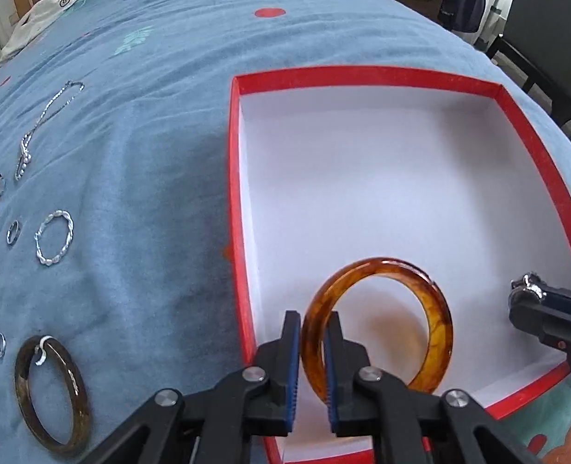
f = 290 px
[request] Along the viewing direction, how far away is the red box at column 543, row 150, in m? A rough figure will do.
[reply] Relative to the camera, the red box at column 543, row 150 sits at a depth of 0.13 m.
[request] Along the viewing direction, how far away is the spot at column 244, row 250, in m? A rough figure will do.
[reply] Relative to the camera, the spot at column 244, row 250 sits at a depth of 0.12 m.
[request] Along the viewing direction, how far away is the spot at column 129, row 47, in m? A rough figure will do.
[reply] Relative to the camera, the spot at column 129, row 47 sits at a depth of 0.28 m.
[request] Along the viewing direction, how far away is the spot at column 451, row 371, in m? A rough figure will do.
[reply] Relative to the camera, the spot at column 451, row 371 sits at a depth of 0.11 m.
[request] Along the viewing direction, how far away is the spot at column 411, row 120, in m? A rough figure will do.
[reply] Relative to the camera, the spot at column 411, row 120 sits at a depth of 0.18 m.
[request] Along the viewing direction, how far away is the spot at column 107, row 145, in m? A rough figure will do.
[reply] Relative to the camera, the spot at column 107, row 145 sits at a depth of 0.17 m.
